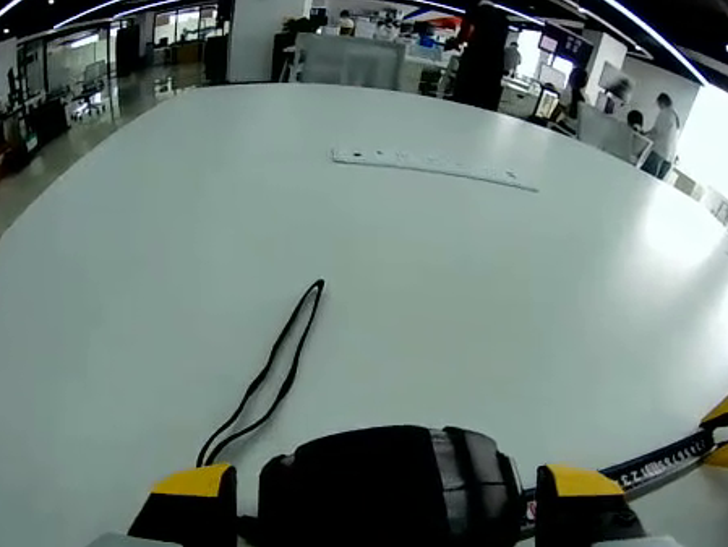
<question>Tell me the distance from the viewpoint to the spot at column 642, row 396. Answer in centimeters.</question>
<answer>18.2 centimetres.</answer>
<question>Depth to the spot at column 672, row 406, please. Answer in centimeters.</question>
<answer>17.5 centimetres.</answer>
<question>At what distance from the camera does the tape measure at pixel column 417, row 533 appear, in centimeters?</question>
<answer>5.5 centimetres.</answer>
